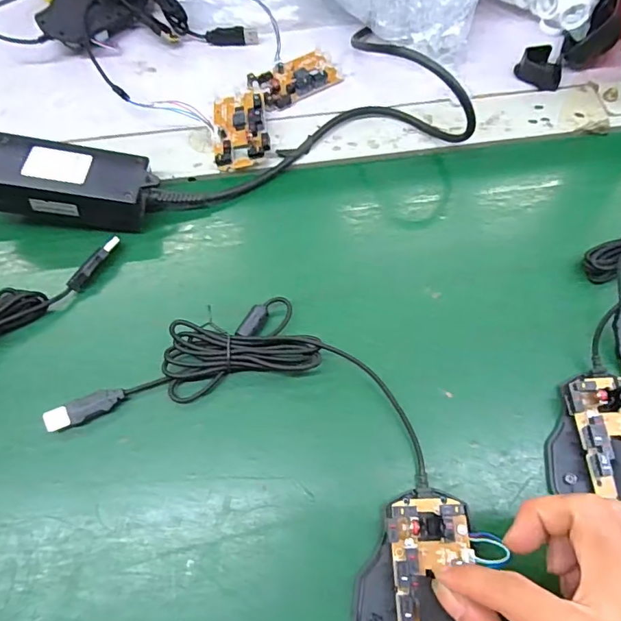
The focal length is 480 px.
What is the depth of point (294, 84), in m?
0.41
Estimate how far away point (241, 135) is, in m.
0.38
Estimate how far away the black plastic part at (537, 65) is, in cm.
42.5
